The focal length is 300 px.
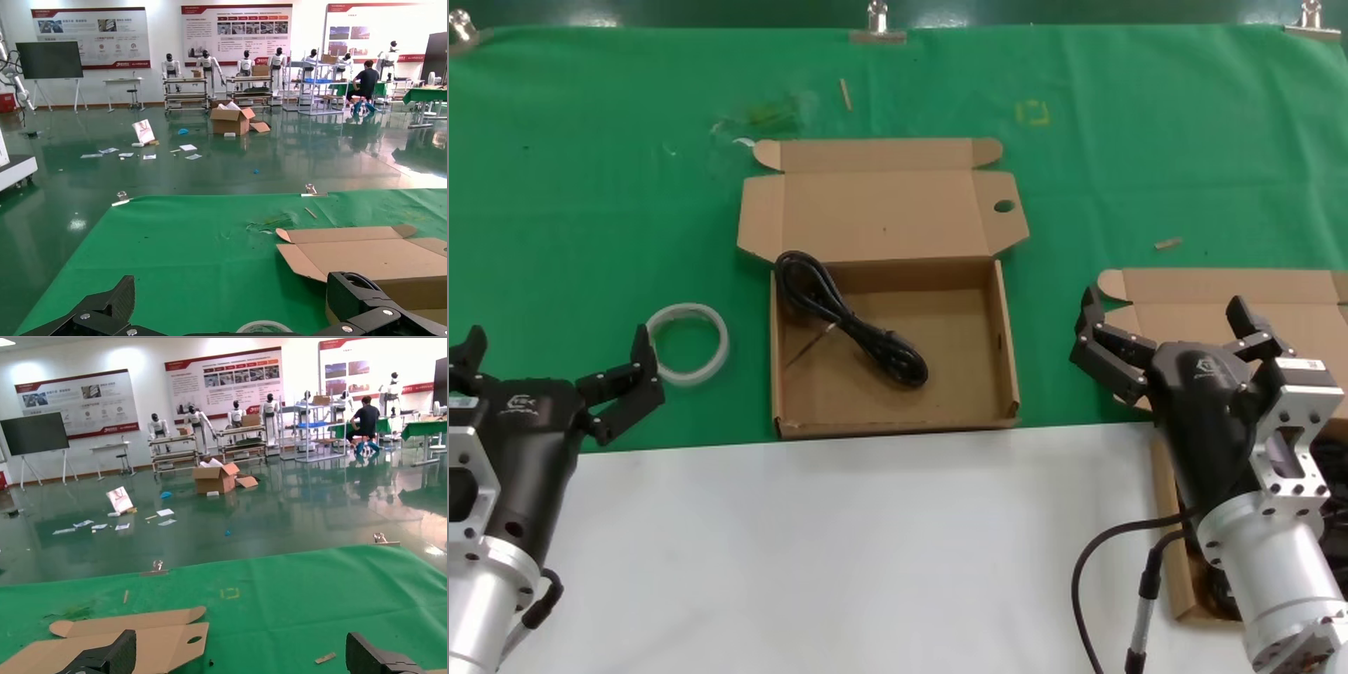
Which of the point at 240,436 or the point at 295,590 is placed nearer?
the point at 295,590

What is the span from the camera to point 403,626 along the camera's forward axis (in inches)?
18.34

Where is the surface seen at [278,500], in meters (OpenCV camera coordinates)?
(0.753, -0.076, 4.083)

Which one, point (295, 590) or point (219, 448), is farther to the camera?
point (219, 448)

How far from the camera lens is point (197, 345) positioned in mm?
6563

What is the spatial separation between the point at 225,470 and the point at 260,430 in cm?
317.4

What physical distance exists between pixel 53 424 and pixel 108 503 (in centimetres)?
294.4

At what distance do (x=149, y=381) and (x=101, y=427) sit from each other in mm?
1516

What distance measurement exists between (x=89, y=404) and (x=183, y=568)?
271.09 inches

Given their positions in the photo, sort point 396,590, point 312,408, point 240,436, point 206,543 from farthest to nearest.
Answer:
point 240,436 > point 312,408 > point 206,543 > point 396,590

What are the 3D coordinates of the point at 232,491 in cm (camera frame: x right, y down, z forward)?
(13.8, -23.2, 472.4)

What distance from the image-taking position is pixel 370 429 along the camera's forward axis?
5.812m

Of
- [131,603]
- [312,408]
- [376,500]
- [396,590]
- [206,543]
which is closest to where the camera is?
[396,590]

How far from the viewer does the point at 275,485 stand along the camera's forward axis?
15.937 feet

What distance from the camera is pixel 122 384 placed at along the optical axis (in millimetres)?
6536

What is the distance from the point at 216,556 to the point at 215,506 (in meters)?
1.497

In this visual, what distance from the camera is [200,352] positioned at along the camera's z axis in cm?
660.3

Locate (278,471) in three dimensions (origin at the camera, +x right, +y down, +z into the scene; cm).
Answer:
(107.3, -68.7, 583.1)

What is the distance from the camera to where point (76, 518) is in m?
4.216

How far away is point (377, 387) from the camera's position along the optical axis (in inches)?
257.88

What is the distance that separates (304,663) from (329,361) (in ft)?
23.923

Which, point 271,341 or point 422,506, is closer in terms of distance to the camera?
point 422,506

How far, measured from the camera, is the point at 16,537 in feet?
12.080
